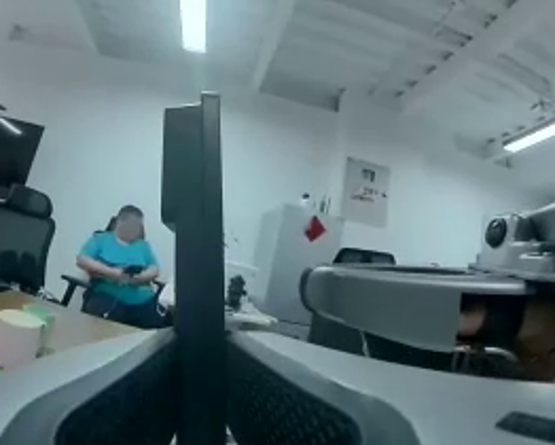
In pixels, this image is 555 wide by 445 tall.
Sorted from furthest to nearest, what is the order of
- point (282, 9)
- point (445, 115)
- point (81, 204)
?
point (445, 115) > point (81, 204) > point (282, 9)

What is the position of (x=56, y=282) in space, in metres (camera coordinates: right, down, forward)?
(-2.090, 0.674, 2.653)

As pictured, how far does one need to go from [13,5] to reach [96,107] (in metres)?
1.39

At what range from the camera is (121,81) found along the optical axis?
2.91 meters

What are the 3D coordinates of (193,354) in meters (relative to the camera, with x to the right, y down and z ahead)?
(-0.029, 0.050, 0.115)

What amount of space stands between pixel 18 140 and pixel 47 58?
105.2cm

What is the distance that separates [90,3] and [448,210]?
442.4 centimetres

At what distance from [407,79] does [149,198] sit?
2.86 m

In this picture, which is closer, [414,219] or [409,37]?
[409,37]

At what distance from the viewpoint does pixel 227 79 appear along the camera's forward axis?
3.24 metres

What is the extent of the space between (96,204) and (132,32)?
5.787ft

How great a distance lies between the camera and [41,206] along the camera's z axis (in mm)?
1772

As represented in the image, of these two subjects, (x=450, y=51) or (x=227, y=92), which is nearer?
(x=450, y=51)

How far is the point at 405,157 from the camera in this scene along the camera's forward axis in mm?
3610

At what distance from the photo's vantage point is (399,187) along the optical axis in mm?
3567

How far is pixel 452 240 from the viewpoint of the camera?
3.80 m

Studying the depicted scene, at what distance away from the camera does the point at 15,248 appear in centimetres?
165.0

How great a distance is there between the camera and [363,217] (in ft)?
11.21

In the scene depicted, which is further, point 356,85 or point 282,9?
point 356,85

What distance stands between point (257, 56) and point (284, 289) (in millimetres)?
2163

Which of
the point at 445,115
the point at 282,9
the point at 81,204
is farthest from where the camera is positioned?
the point at 445,115

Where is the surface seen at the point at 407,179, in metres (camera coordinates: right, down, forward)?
(1.489, -0.455, 3.606)

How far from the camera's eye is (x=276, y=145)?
10.988 ft
